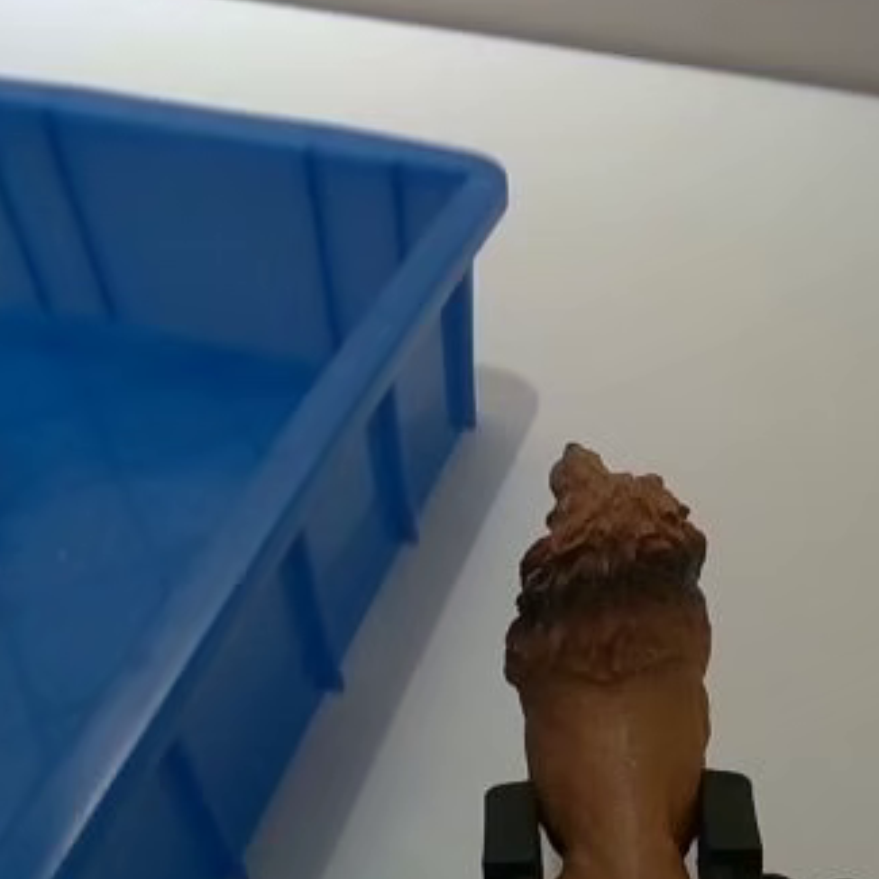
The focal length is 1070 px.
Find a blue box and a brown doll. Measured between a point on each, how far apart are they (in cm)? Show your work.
Blue box: at (193, 317), depth ≈ 31.2 cm
Brown doll: at (612, 634), depth ≈ 16.0 cm
Gap in the image plane ≈ 14.4 cm
Depth gap = 31.2 − 16.0 = 15.2 cm
Total distance = √(gap in the image plane² + depth gap²) = √(14.4² + 15.2²) = 20.9 cm
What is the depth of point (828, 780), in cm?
23.0
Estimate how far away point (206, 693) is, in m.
0.174
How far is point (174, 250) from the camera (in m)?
0.297
